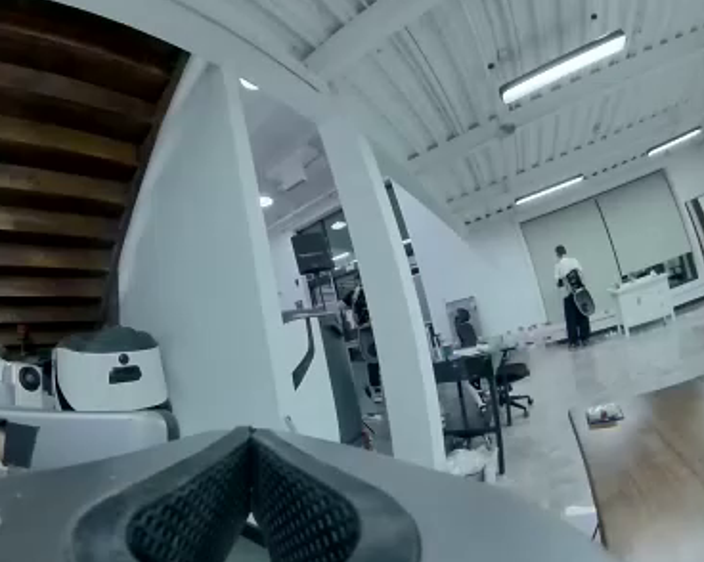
Q: Estimate the real-world distance between the spot at (98, 79) and the spot at (490, 461).
A: About 3.11 m.
Q: Need depth of the spot at (289, 134) from the camera.
A: About 5.75 m.
Q: How far into the scene is the spot at (98, 79), counting from the camera?
A: About 0.94 m.
Q: How far is the spot at (454, 113) from me, looking through this camera?
A: About 2.66 m.
Q: Does the spot at (490, 461) sit beyond the 3 m mark from the camera? Yes or no?
A: No.
Q: From the camera's point of view, is the spot at (486, 295) more than 10 m away? Yes or no?
A: No.
